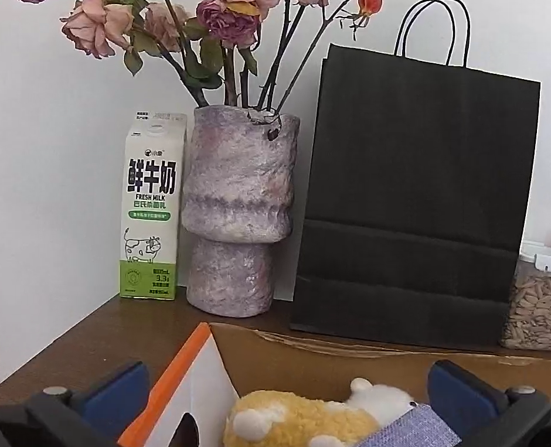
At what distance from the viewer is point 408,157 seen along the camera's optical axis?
0.46 m

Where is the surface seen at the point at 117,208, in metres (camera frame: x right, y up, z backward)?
(-0.234, 0.025, -0.622)

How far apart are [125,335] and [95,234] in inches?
10.13

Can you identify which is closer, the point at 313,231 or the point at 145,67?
the point at 313,231

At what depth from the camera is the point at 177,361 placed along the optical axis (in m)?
0.25

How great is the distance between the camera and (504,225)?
17.61 inches

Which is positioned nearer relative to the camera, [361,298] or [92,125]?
[361,298]

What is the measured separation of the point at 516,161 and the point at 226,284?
0.36 metres

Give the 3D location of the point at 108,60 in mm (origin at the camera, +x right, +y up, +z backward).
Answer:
(-250, 248, -592)

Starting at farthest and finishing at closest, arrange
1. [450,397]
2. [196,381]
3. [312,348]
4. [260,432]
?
[312,348]
[196,381]
[260,432]
[450,397]

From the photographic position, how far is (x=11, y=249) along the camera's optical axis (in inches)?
25.97

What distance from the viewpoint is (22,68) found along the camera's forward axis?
61.0 cm

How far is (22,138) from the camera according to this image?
2.058ft

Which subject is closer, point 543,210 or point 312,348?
point 312,348

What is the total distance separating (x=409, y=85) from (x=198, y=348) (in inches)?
14.16

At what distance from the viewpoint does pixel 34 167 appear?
0.63m

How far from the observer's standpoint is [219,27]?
14.97 inches

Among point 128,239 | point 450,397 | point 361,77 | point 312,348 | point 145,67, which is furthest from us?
point 145,67

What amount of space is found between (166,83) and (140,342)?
36.0 centimetres

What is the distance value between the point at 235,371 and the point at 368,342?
217 millimetres

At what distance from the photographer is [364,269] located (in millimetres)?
478

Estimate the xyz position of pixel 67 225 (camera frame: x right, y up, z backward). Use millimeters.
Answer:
(-329, 2, -638)

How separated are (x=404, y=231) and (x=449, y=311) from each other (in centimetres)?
11.0
